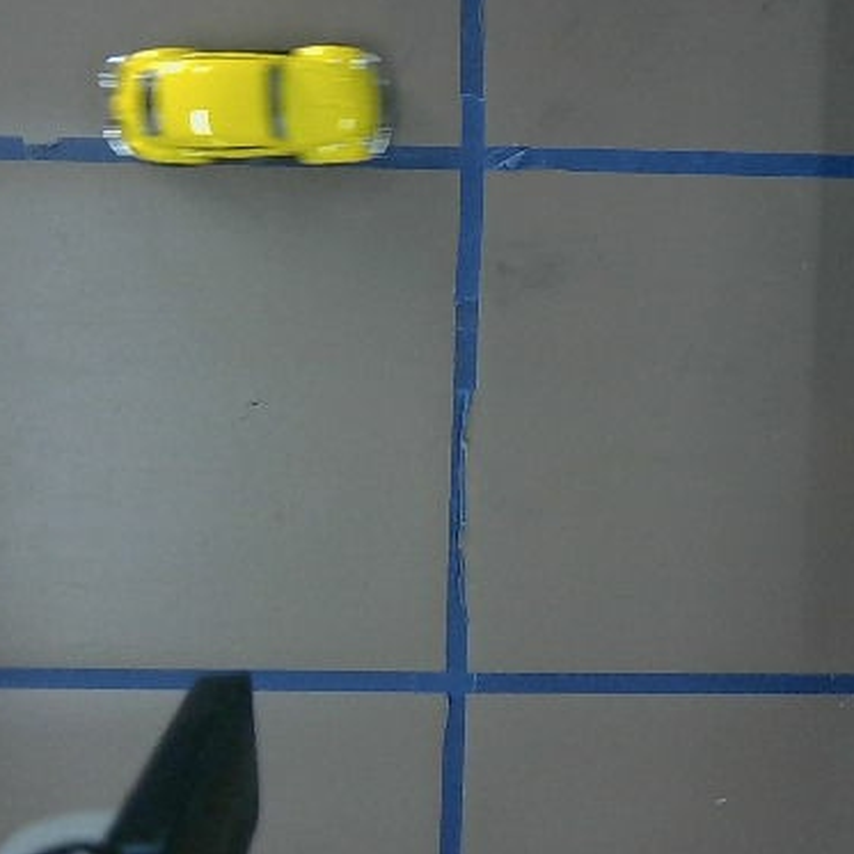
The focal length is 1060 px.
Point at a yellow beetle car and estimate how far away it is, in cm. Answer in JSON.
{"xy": [191, 106], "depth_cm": 42.5}
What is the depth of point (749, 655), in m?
0.495
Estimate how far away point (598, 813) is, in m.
0.505
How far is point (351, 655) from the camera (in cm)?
49.0
